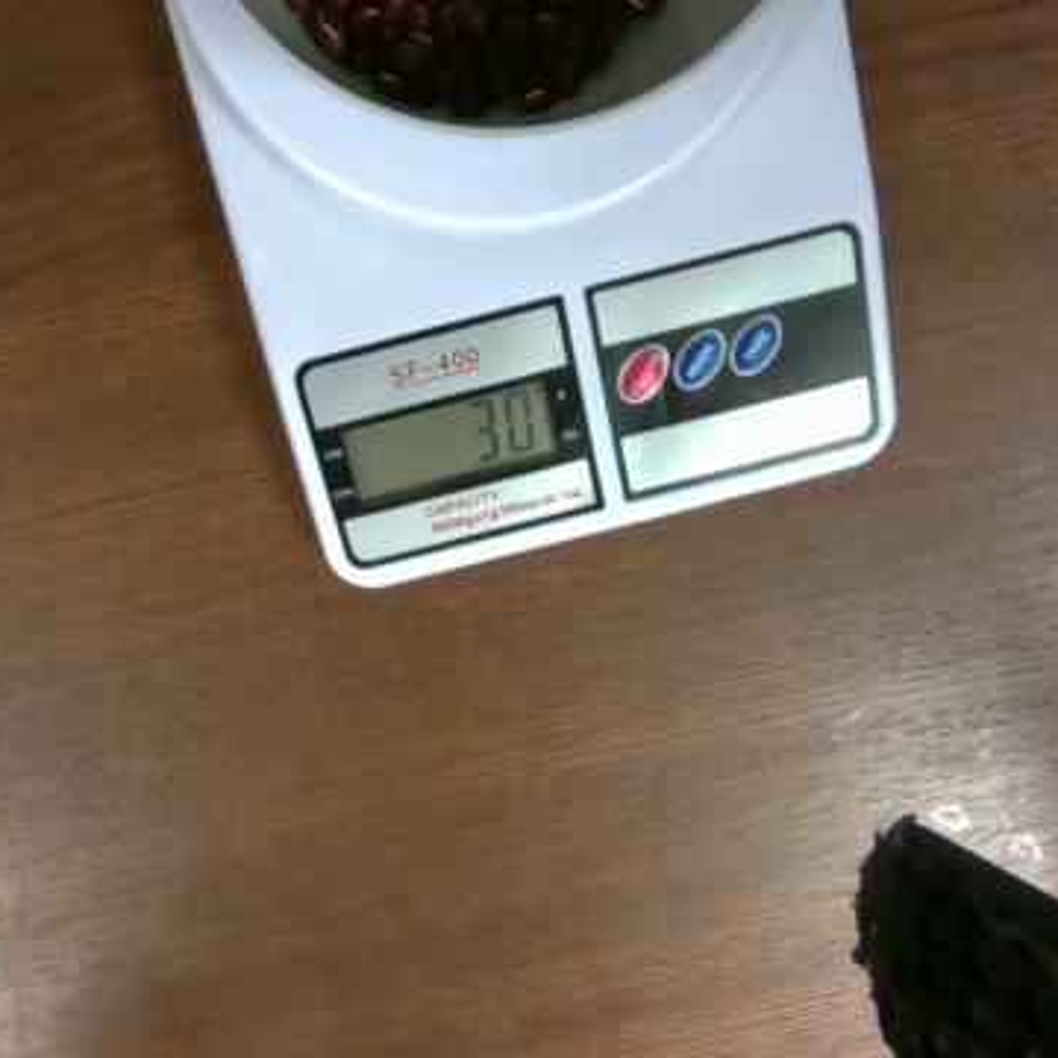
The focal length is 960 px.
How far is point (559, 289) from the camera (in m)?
0.232
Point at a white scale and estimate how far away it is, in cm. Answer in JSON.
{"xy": [518, 265], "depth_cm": 23.0}
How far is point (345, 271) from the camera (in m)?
0.230
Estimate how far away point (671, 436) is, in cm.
24.5
